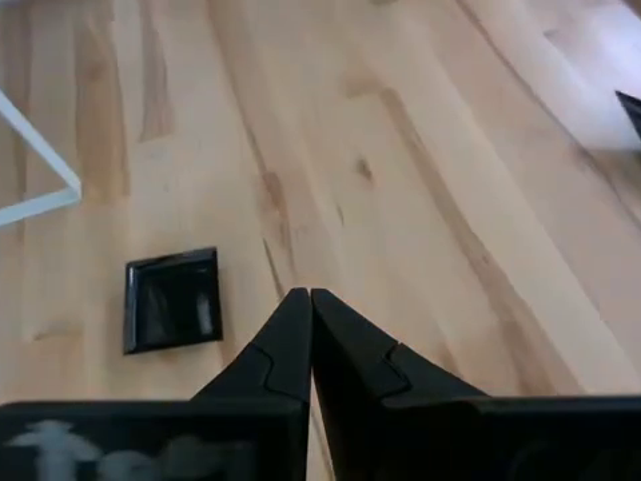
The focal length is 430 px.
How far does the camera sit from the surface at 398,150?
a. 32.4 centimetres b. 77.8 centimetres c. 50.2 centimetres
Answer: a.
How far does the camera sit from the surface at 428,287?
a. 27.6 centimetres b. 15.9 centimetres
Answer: a.
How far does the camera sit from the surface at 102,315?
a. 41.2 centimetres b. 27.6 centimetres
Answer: b.
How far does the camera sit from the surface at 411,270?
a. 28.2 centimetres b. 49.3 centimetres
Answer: a.
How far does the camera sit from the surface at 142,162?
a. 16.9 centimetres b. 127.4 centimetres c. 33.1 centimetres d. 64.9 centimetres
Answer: c.
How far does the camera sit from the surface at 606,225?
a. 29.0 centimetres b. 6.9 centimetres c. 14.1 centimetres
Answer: a.
